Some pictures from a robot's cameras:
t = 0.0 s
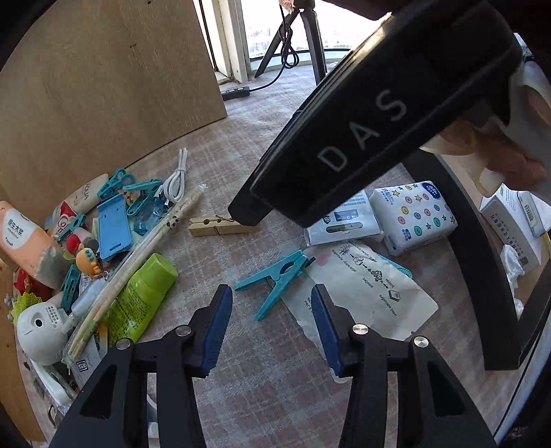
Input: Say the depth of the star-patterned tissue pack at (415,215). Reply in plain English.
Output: Depth: 13.6 cm.
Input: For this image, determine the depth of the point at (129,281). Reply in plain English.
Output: About 13.6 cm.
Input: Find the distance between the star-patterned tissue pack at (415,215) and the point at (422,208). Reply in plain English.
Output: About 1.2 cm apart.
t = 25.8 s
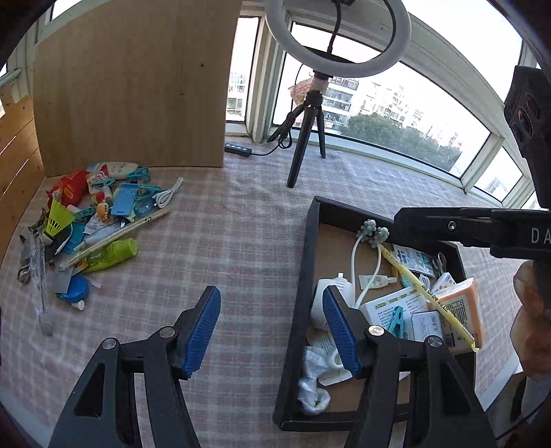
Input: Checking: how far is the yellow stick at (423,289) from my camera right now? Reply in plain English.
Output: I'd estimate 24.9 cm.
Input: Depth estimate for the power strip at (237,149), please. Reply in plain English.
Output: I'd estimate 43.3 cm.
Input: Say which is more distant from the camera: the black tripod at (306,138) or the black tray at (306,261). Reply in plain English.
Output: The black tripod, I'd say.
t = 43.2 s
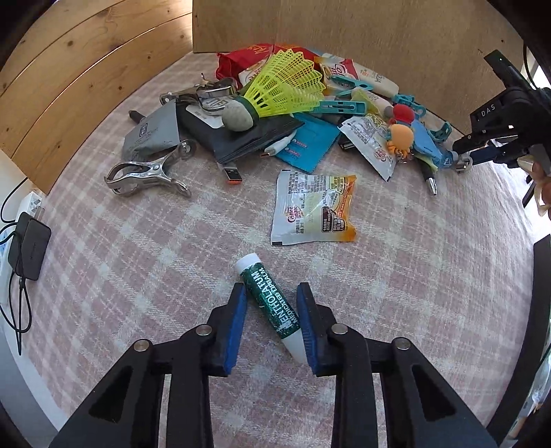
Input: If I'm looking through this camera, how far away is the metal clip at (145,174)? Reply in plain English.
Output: 14.0 cm from the camera.
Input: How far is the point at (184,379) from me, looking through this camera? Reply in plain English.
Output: Around 5.0 cm.
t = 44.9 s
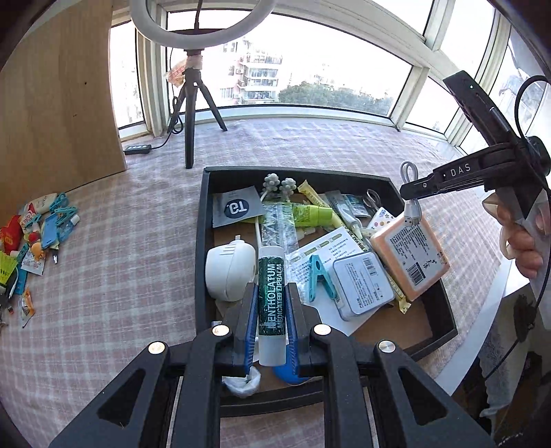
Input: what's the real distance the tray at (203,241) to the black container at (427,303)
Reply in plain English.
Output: Around 35.4 cm.
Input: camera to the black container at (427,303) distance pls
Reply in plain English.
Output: Its depth is about 26.8 cm.
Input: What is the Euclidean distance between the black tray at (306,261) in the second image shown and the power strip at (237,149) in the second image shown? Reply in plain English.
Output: Roughly 30.1 cm in a straight line.
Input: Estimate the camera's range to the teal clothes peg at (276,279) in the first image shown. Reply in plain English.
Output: It's roughly 13.8 cm from the lens.
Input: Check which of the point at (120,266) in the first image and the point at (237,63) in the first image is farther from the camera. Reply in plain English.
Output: It's the point at (237,63) in the first image.
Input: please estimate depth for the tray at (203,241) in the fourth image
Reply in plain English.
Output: Around 23.3 cm.
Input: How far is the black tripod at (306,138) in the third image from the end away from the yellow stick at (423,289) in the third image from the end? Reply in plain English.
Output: Around 32.6 cm.
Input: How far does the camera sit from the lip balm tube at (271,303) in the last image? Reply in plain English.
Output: Approximately 11.0 cm.
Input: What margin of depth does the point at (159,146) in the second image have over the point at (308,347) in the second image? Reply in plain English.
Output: The point at (159,146) in the second image is farther by 14.8 cm.
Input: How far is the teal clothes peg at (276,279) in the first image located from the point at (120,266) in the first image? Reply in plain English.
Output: Roughly 13.2 cm.
